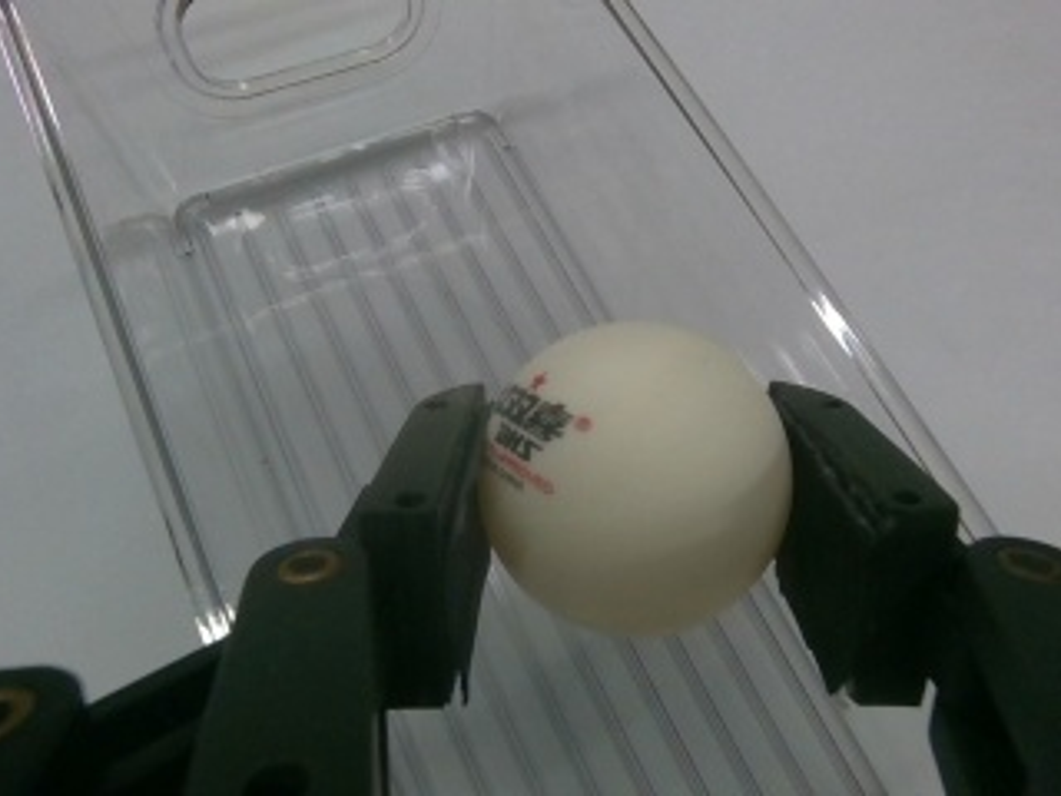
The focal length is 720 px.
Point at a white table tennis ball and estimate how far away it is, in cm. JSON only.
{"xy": [638, 456], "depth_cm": 8.1}
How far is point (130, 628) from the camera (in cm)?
14.8
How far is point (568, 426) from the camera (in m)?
0.084
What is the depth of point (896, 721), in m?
0.160
